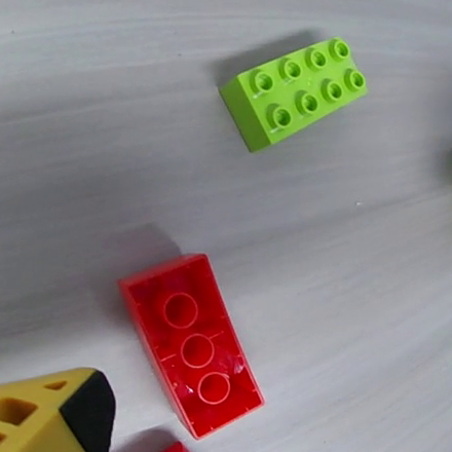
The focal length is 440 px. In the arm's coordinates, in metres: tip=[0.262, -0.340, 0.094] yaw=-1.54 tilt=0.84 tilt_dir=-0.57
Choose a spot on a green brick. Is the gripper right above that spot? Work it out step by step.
Green brick: pixel (286, 95)
Spot straight below the gripper: (189, 362)
Gap right in the picture ~ 0.038 m
Gap up in the picture ~ 0.106 m
Picture right, in the arm's axes = (cos(yaw), sin(yaw)) = (cos(-1.54), sin(-1.54)) = (0.031, -1.000)
Picture up, in the arm's axes = (-sin(yaw), cos(yaw)) = (1.000, 0.031)
Move = gap right * picture right + gap up * picture up = 0.038 * (0.031, -1.000) + 0.106 * (1.000, 0.031) = (0.107, -0.035) m
Target = tip + move = (0.262, -0.340) + (0.107, -0.035) = (0.369, -0.375) m
Length of the move = sqrt(0.107**2 + (-0.035)**2) = 0.113 m
Lined up (within 0.02 m)? 0.113 >= 0.02, so no
